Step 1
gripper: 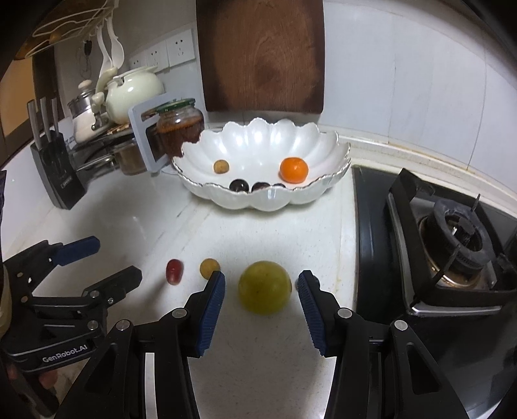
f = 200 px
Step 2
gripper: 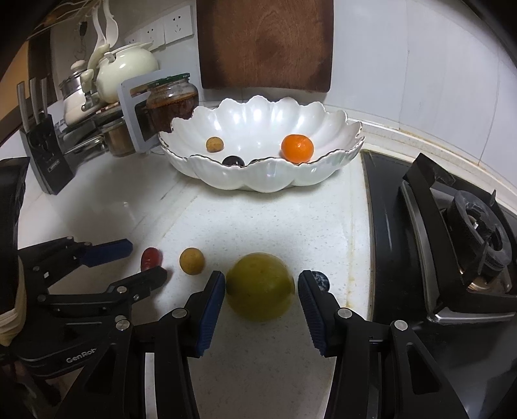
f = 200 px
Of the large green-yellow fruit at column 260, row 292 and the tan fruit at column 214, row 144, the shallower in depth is the large green-yellow fruit.
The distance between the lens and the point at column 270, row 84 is 31.0 centimeters.
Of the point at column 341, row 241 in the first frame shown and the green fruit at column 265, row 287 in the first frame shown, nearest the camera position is the green fruit at column 265, row 287 in the first frame shown.
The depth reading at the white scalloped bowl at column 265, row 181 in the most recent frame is 18.0 centimeters.
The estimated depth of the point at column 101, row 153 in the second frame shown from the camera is 43.5 centimeters.
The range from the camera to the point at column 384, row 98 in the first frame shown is 29.0 centimeters.
